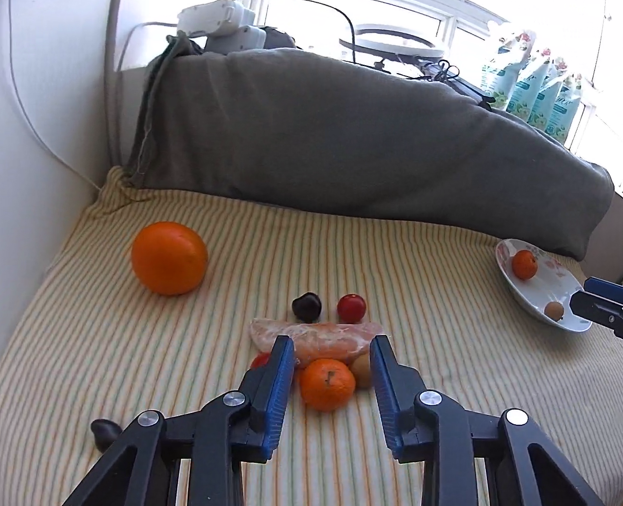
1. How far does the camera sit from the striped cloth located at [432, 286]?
294 mm
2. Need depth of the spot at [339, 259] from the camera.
308 mm
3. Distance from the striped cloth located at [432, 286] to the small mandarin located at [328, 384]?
182 mm
